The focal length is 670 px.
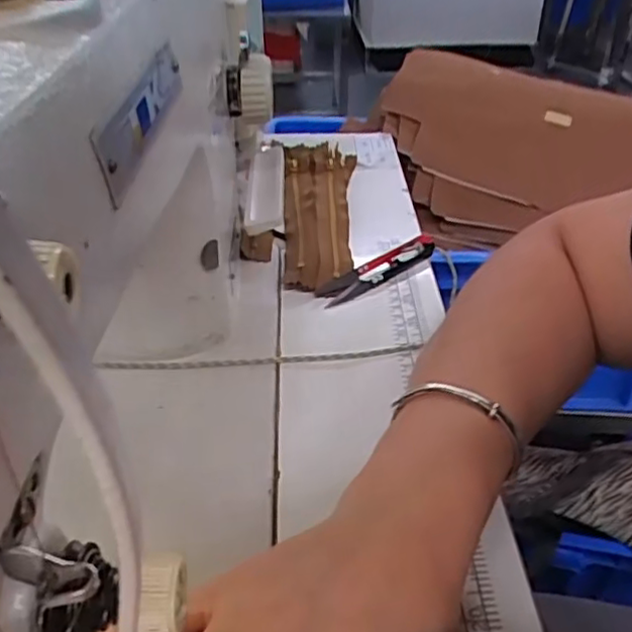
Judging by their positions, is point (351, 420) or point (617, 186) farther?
point (617, 186)

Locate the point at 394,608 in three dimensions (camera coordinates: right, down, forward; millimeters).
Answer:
(27, 103, 236)

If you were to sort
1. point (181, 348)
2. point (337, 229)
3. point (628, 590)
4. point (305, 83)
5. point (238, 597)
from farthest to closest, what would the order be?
point (305, 83) > point (628, 590) > point (337, 229) > point (181, 348) > point (238, 597)

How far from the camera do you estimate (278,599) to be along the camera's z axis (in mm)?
234

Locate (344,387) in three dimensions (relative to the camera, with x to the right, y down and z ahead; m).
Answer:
(0.017, 0.042, 0.396)

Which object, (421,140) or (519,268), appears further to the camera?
(421,140)

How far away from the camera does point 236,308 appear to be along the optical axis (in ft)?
1.458

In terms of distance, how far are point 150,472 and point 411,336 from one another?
182 millimetres

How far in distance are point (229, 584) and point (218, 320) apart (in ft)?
0.627

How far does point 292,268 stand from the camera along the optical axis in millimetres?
473

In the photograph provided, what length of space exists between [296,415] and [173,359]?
0.087 m

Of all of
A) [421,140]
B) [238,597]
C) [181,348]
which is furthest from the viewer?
[421,140]

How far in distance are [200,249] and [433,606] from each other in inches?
8.74

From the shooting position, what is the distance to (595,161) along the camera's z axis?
788 mm

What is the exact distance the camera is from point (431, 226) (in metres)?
0.692

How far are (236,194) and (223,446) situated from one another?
0.212m

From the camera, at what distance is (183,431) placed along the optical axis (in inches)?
14.45

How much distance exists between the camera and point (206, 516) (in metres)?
0.327

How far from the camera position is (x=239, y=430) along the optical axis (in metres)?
0.369

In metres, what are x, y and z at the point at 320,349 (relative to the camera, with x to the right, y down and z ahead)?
(0.003, 0.021, 0.410)

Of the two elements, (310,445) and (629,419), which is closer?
(310,445)

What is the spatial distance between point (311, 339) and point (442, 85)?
1.371ft

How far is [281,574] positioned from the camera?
244 millimetres
